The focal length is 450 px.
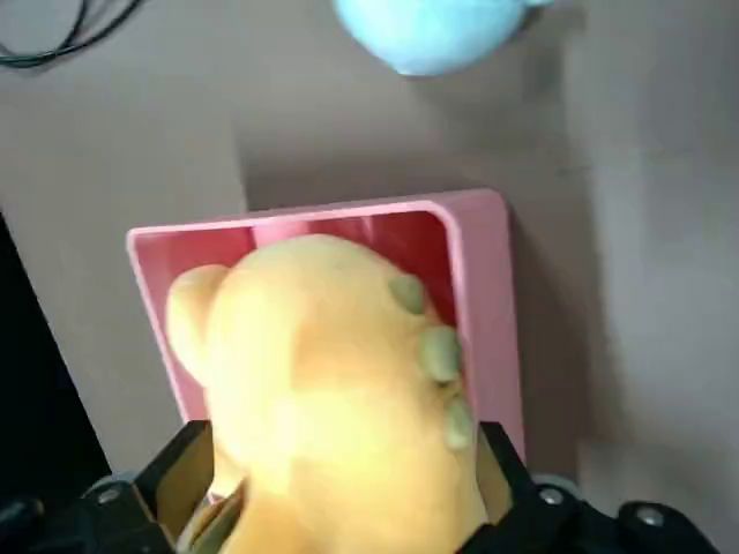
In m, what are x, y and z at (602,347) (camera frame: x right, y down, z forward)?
(0.136, 0.038, 0.262)

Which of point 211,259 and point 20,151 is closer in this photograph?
point 211,259

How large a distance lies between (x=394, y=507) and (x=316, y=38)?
0.930 feet

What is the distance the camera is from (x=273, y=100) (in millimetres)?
332

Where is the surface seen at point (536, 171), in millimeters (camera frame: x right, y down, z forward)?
(93, -63, 251)

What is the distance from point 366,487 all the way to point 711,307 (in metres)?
0.20

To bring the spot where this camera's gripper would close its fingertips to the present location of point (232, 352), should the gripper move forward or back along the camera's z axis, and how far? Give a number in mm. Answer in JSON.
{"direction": "forward", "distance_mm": 37}

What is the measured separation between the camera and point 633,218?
233 mm

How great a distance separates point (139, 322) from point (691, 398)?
545 millimetres

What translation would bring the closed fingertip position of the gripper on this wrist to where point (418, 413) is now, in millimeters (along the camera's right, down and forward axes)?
(26, -2, 12)

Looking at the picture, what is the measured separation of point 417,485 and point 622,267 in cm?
16.6

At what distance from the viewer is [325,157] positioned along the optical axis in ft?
1.06

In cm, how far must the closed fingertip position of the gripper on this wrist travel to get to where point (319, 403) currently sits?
1.8

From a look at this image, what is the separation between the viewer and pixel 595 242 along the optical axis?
0.25m

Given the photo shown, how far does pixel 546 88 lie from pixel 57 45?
1.605 ft

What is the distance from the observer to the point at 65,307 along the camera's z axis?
642 millimetres

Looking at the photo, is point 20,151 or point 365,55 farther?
point 20,151

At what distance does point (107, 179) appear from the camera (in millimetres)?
481

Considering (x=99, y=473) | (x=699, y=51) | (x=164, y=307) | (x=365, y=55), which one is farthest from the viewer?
(x=99, y=473)

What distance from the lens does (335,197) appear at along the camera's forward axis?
330 millimetres

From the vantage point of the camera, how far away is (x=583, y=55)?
0.730 ft

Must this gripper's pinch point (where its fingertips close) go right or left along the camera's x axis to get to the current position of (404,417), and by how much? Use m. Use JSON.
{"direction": "right", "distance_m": 0.021}

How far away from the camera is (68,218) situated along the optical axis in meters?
0.55

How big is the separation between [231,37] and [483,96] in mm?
203

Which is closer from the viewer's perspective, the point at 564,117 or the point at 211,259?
the point at 564,117

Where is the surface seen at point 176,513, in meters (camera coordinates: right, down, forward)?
(-0.051, 0.059, 0.115)

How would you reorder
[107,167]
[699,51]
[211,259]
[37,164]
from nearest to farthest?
[699,51] → [211,259] → [107,167] → [37,164]
